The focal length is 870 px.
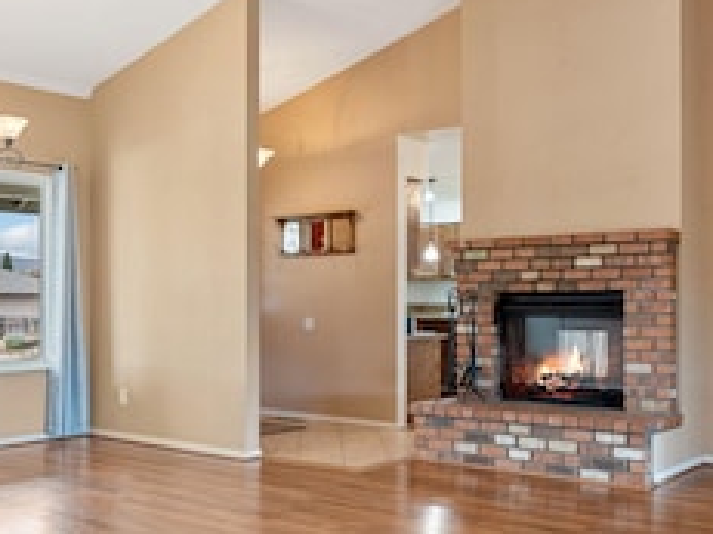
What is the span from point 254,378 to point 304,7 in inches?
108

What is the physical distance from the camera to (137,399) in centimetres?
712

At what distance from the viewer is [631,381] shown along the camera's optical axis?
5.22 metres

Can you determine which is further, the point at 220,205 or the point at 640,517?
the point at 220,205

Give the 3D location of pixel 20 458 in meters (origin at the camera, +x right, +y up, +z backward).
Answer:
(-2.30, -1.35, -6.48)

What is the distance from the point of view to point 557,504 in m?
4.55

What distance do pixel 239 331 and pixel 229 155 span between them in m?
1.23

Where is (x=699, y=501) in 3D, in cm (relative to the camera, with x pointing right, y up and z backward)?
(186, -127, -446)

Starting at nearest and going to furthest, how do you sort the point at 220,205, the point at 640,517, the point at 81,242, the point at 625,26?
the point at 640,517 < the point at 625,26 < the point at 220,205 < the point at 81,242

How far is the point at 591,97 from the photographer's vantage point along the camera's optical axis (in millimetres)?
5470

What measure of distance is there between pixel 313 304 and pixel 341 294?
391mm

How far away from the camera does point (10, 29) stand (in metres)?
6.39

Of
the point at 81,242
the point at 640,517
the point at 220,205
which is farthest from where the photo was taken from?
the point at 81,242

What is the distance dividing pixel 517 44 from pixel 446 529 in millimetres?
3375

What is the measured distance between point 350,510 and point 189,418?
91.5 inches

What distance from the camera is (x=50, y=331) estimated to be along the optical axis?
7411 millimetres

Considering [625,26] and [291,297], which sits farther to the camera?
[291,297]

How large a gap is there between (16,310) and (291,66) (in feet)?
9.84

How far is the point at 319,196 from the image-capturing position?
27.2ft

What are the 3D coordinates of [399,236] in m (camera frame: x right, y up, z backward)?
(0.42, 0.26, -7.59)

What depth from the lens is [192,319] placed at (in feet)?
21.6

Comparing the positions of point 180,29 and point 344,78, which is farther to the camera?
point 344,78

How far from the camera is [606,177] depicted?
17.7ft
